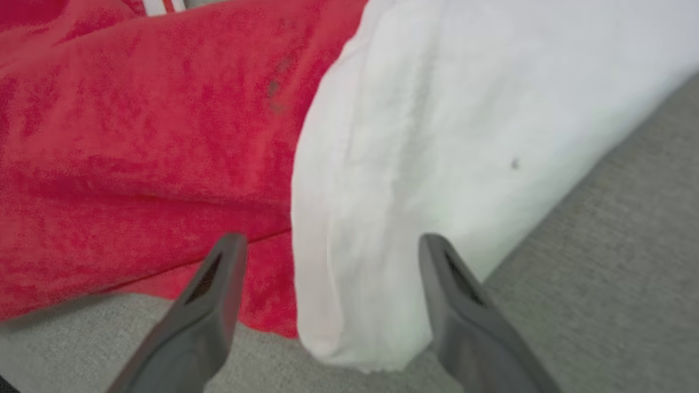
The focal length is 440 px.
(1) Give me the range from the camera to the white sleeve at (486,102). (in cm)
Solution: 10.5
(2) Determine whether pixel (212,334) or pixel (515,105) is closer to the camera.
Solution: pixel (212,334)
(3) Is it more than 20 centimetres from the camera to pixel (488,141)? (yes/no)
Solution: no
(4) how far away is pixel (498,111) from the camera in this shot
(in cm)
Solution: 10.6
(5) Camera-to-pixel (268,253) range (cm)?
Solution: 14.9
